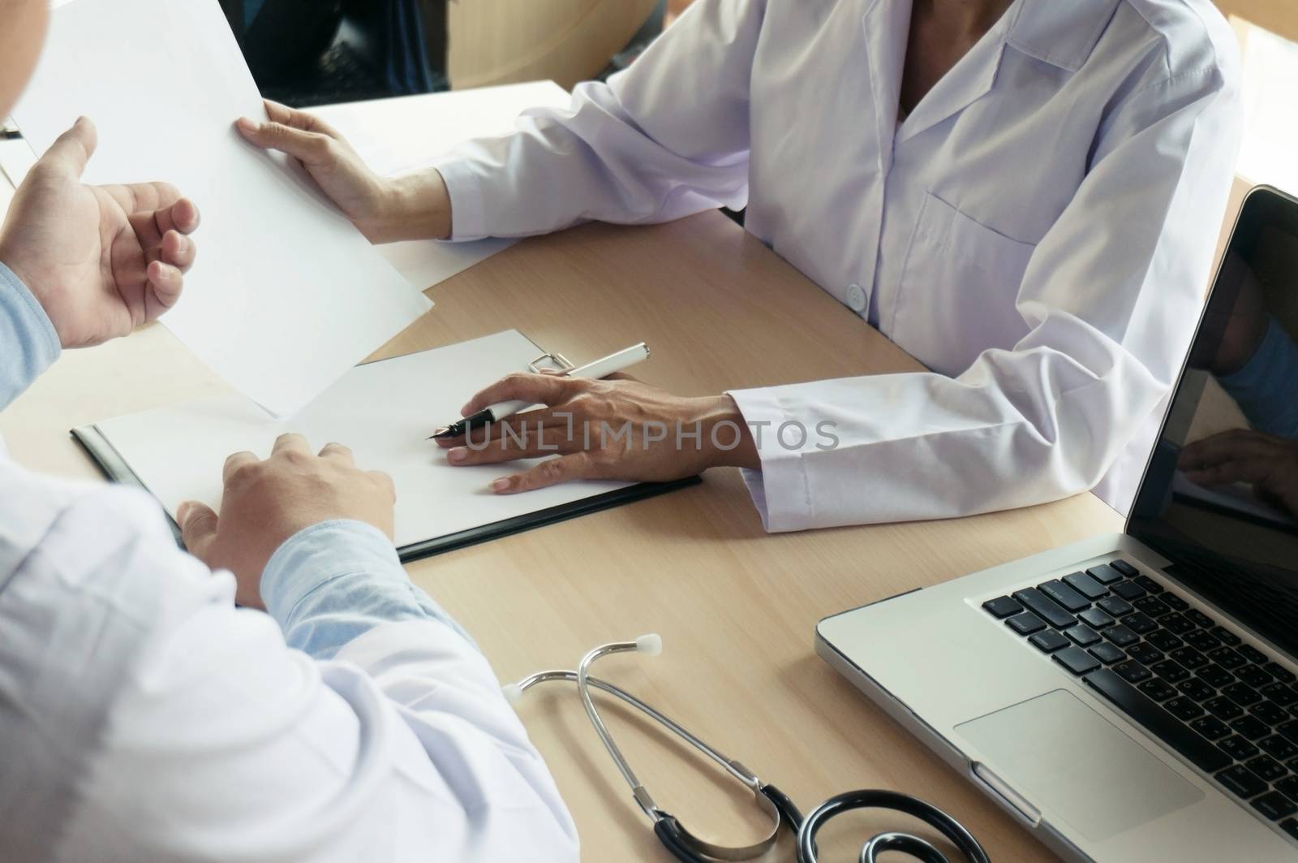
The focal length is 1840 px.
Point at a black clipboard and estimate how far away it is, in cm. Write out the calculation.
Location: (414, 550)
Endpoints: (103, 472), (694, 482)
Apparent size = √((694 − 103)² + (482 − 472)²) = 591 px
Physical size ≈ 35.6 cm
Distance from the camera = focal length × physical size ÷ apparent size = 1840 × 35.6 ÷ 591 = 110.8 cm
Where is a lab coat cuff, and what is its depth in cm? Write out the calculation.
Location: (776, 464)
Endpoints: (756, 390), (792, 529)
Apparent size = √((792 − 756)² + (529 − 390)²) = 144 px
Physical size ≈ 8.9 cm
Distance from the camera = focal length × physical size ÷ apparent size = 1840 × 8.9 ÷ 144 = 113.7 cm
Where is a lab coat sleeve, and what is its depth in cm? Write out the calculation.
Location: (1063, 359)
Endpoints: (775, 530), (1239, 125)
Apparent size = √((1239 − 775)² + (530 − 125)²) = 616 px
Physical size ≈ 39.8 cm
Distance from the camera = focal length × physical size ÷ apparent size = 1840 × 39.8 ÷ 616 = 118.9 cm
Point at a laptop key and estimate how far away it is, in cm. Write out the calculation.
Location: (1157, 720)
Endpoints: (1089, 674), (1222, 767)
Apparent size = √((1222 − 1089)² + (767 − 674)²) = 162 px
Physical size ≈ 8.6 cm
Distance from the camera = focal length × physical size ÷ apparent size = 1840 × 8.6 ÷ 162 = 97.7 cm
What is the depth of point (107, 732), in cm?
70.9
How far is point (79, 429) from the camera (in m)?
1.13
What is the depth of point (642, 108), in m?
1.51
